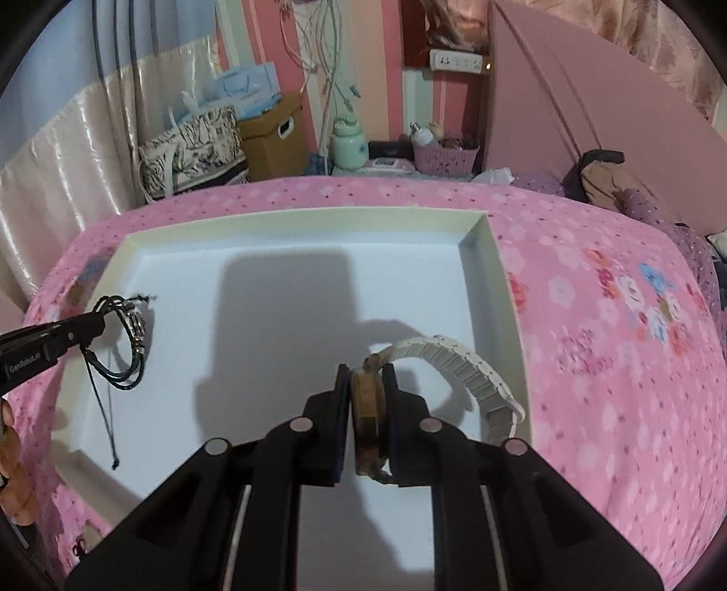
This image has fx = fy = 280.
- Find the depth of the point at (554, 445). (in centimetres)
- 12 centimetres
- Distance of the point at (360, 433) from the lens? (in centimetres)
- 8 centimetres
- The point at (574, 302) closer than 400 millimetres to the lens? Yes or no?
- yes
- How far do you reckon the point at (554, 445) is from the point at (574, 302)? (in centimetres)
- 10 centimetres
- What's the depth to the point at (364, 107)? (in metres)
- 0.71 metres
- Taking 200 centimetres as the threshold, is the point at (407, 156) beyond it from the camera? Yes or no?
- no
